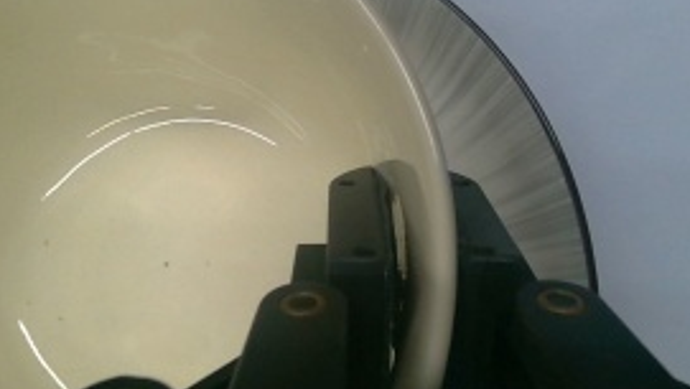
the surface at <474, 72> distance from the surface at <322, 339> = 76 millimeters
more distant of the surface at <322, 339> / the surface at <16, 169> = The surface at <16, 169>
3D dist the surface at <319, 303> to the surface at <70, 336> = 138 millimeters
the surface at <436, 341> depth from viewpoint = 72 millimeters
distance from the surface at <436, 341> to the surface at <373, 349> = 10 millimeters
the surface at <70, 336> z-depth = 177 millimeters
